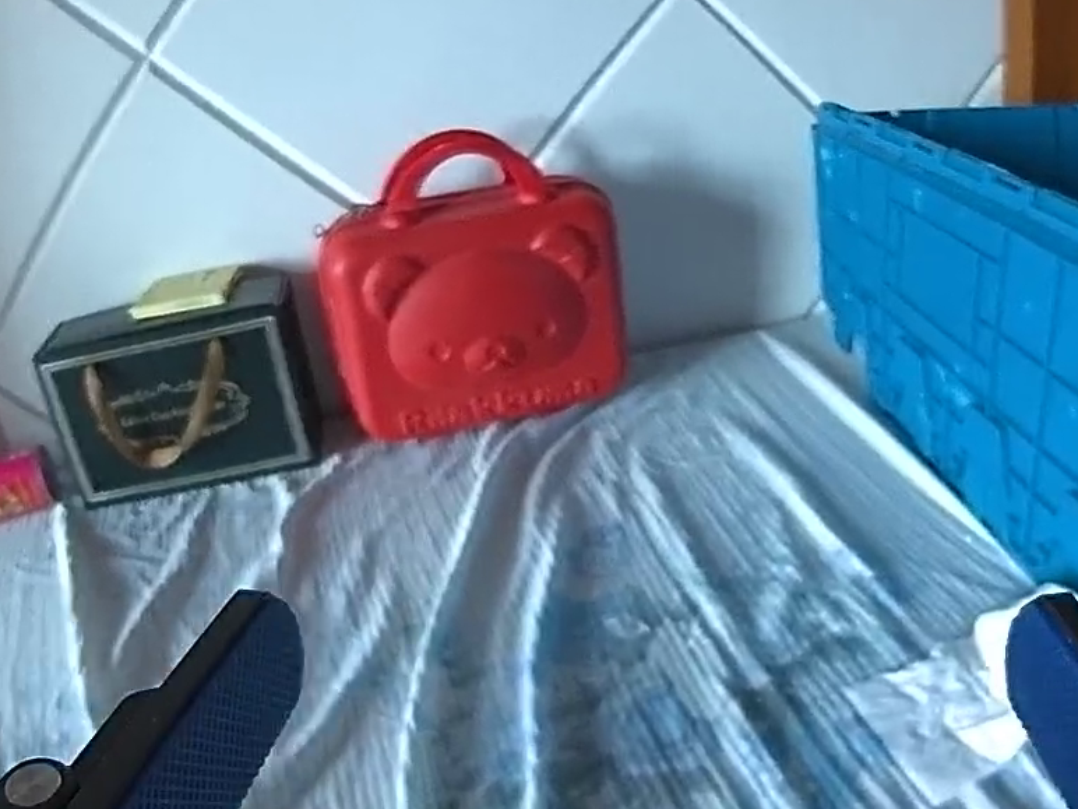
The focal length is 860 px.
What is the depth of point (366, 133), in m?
0.84
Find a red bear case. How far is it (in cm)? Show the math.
Position in the image: (472, 316)
Endpoints: (322, 308), (617, 247)
Apparent span = √((617 - 322)² + (308 - 247)²) = 301 px
True span ≈ 28.4 cm
Depth = focal length · true span / apparent span = 860 · 28.4 / 301 = 81.1 cm
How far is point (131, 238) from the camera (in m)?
0.79
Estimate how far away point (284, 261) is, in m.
0.86
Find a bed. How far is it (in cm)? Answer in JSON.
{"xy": [535, 791], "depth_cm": 45.5}
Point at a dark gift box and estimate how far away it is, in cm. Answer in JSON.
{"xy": [179, 407], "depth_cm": 73.9}
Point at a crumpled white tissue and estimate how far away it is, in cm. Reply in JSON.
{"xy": [933, 707], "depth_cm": 48.7}
